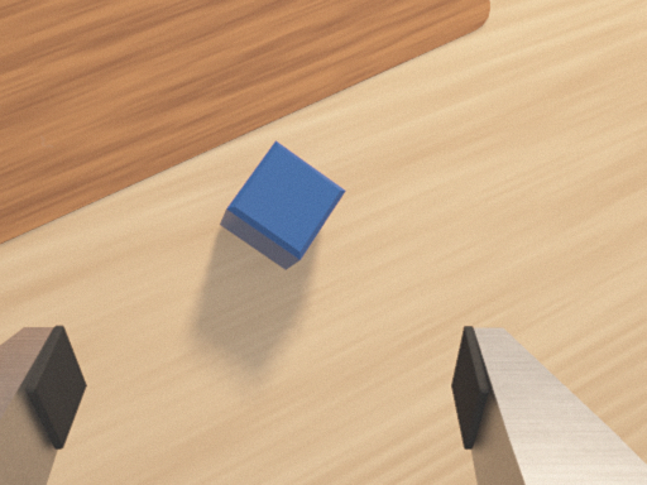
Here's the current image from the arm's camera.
the cube at <282, 206> distance from viewpoint:
15.0 centimeters
distance from camera to the point at <359, 371>:
17.1 centimeters
depth to the point at <321, 317>:
17.1 centimeters
